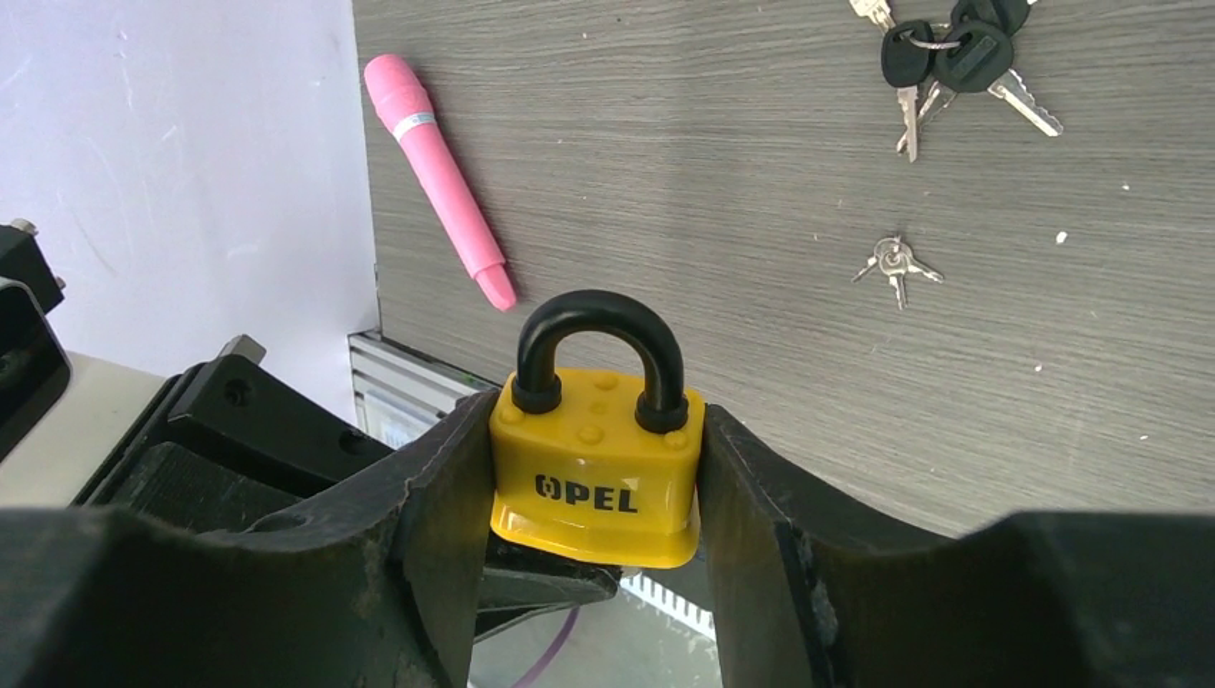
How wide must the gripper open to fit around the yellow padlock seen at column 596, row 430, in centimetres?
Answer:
4.4 centimetres.
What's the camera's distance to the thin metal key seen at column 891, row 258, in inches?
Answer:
12.7 inches.
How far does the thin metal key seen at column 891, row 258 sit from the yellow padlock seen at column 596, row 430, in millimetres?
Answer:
258 millimetres.
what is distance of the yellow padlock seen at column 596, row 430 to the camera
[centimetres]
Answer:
12.4 centimetres.
